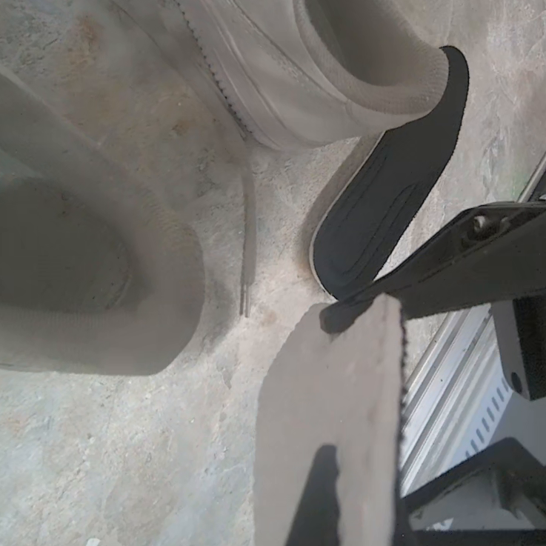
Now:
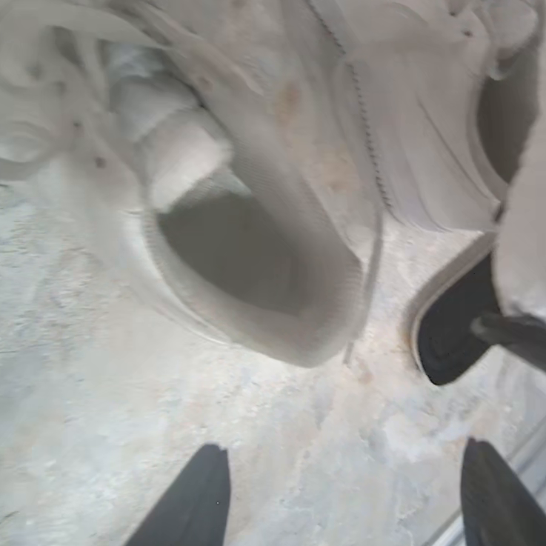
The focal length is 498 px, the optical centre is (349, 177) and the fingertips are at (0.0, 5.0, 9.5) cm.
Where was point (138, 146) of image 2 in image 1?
out of view
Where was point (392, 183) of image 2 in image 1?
[245, 107]
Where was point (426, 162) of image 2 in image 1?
[270, 77]
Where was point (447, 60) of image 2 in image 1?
out of view
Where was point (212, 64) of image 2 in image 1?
out of view
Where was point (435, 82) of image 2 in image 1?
out of view
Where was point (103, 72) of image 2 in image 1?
out of view
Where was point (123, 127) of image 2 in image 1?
out of view
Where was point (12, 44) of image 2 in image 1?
out of view
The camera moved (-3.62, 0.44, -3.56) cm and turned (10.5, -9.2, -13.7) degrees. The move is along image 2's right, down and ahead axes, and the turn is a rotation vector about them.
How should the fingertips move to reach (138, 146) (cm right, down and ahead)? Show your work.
Match in image 1: out of view, so can't triangulate
Depth by eye ≈ 17.0 cm
Right of the camera = (x - centre x) × depth / focal length = (138 - 349) × 17.0 / 498 = -7.2 cm
Down from the camera = (y - centre y) × depth / focal length = (146 - 177) × 17.0 / 498 = -1.1 cm
From the fingertips = (right, down, depth) - fingertips = (-7.2, -1.1, 17.0) - (0.0, 5.0, 9.5) = (-7.2, -6.1, 7.5) cm
If I closed now, would that point be between the fingertips? no
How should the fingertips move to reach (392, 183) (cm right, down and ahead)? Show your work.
Match in image 1: (245, 107)
Lens distortion: small
With the camera's turn undone = (245, 107) rotated by (-10.5, 9.2, 13.7) degrees = (335, 186)
Shift in x = 335 - 392 = -57 px
Pixels from centre = 335 - 349 = -14 px
Depth = (focal length × move right - pixels from centre × move ahead) / shift = (498 × (-3.62) - (-14) × (-3.56)) / (-57) = (-1802.76 - 49.84) / (-57) = -1852.6 / (-57) = 32.5 cm
Right of the camera = (x - centre x) × depth / focal length = (392 - 349) × 32.5 / 498 = 2.8 cm
Down from the camera = (y - centre y) × depth / focal length = (183 - 177) × 32.5 / 498 = 0.4 cm
From the fingertips = (right, down, depth) - fingertips = (2.8, 0.4, 32.5) - (0.0, 5.0, 9.5) = (2.8, -4.6, 23.0) cm
If I closed now, would that point be between the fingertips? no
